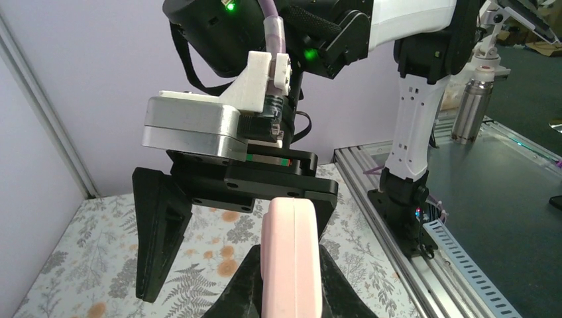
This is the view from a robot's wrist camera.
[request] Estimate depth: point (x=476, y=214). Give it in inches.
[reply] It's 25.4 inches away.
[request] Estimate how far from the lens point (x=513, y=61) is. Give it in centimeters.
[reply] 388.2 centimeters, roughly.
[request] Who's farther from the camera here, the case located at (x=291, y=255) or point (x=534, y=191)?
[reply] Point (x=534, y=191) is deeper.
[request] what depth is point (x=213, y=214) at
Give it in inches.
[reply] Depth: 27.5 inches.
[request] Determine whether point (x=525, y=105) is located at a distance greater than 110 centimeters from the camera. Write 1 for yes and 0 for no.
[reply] 1
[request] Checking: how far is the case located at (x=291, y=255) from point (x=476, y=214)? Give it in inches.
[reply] Close to 29.1 inches.
